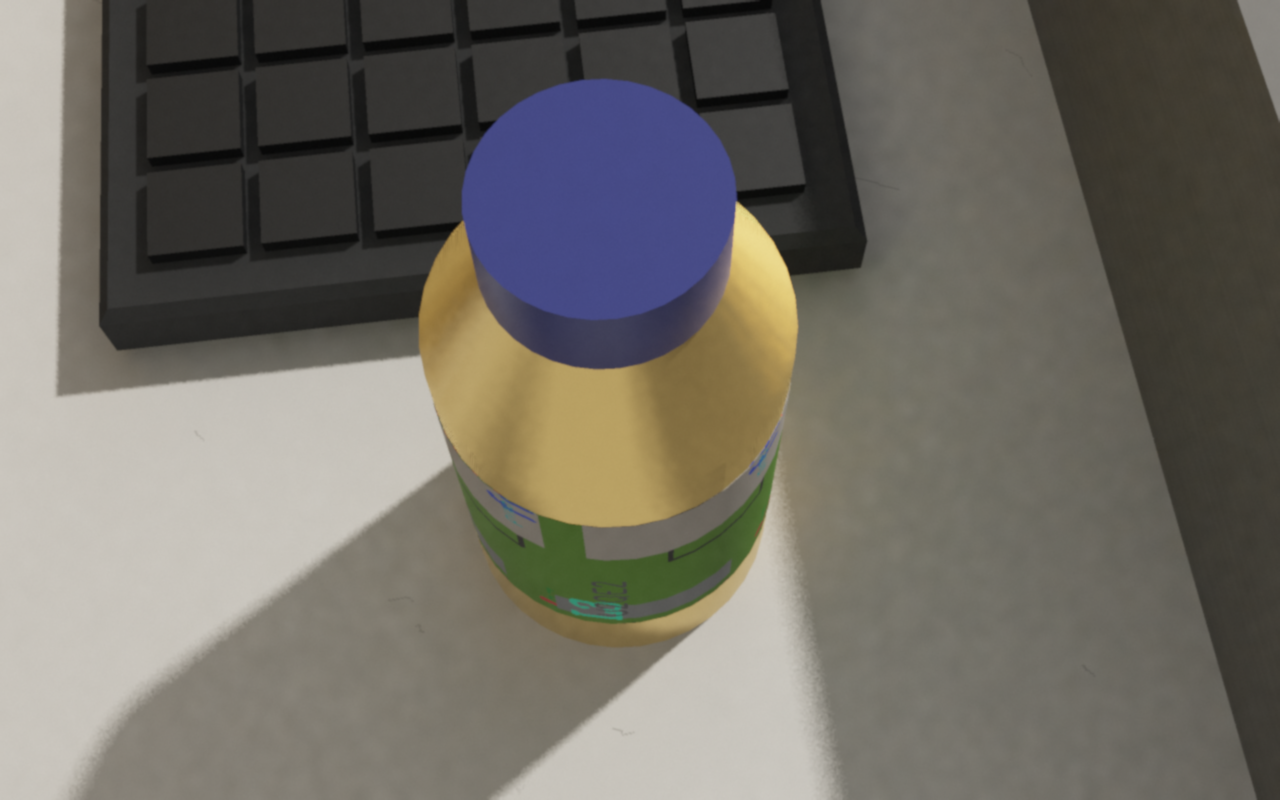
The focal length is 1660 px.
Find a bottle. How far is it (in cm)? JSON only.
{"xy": [610, 362], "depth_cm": 18.5}
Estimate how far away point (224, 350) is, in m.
0.288
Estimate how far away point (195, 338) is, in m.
0.285
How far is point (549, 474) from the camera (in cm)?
19.9
